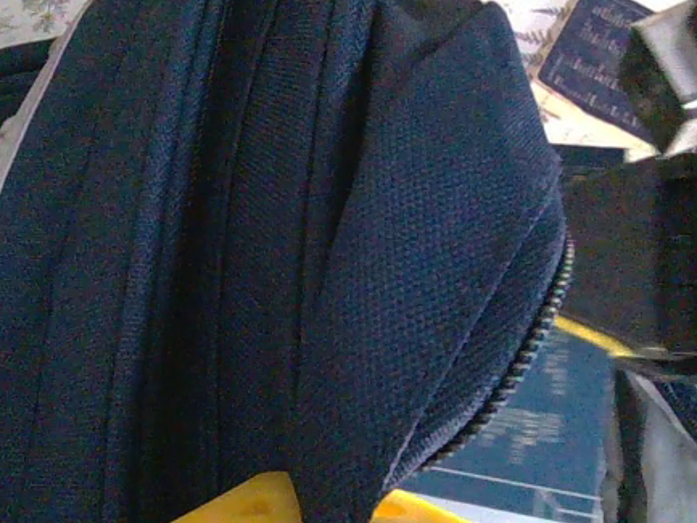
Q: Which is nearer to us in this shot, point <34, 512> or point <649, 261>?
A: point <34, 512>
Q: Which is the far one, point <428, 247> or point <274, 290>?
A: point <274, 290>
Q: For this image, is the camera closer to point <374, 448> or not, when compared with point <132, 461>?
A: yep
Q: how far is it point <428, 247> to point <374, 448>
A: about 0.024 m
Q: How far is point <277, 475> from me, looking through this camera?
A: about 0.086 m
Q: How much is the distance from point <649, 261> to point <132, 461>?
A: about 0.159 m
